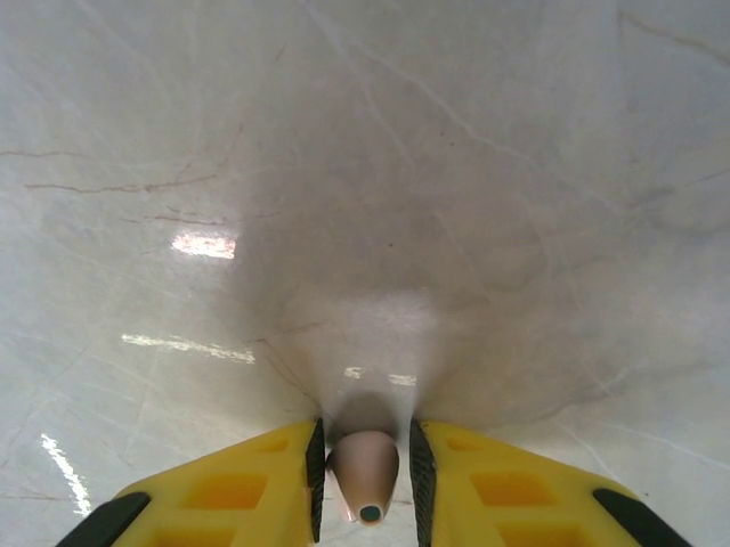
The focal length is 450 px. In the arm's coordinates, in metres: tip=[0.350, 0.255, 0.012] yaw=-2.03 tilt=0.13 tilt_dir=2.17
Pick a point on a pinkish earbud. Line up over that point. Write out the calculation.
Pinkish earbud: pixel (365, 470)
Spot straight below the gripper: (366, 443)
Offset right in the image ≈ 0.000 m
Offset up in the image ≈ 0.004 m
Image right, in the arm's axes = (cos(yaw), sin(yaw)) = (cos(-2.03), sin(-2.03)) = (-0.443, -0.896)
Image up, in the arm's axes = (-sin(yaw), cos(yaw)) = (0.896, -0.443)
Move = offset right × image right + offset up × image up = 0.000 × (-0.443, -0.896) + 0.004 × (0.896, -0.443) = (0.004, -0.002) m
New position = tip + move = (0.350, 0.255) + (0.004, -0.002) = (0.354, 0.253) m
Distance to move = √(0.004² + (-0.002)²) = 0.004 m
Lined up before moving (within 0.02 m)? 0.004 < 0.02, so yes
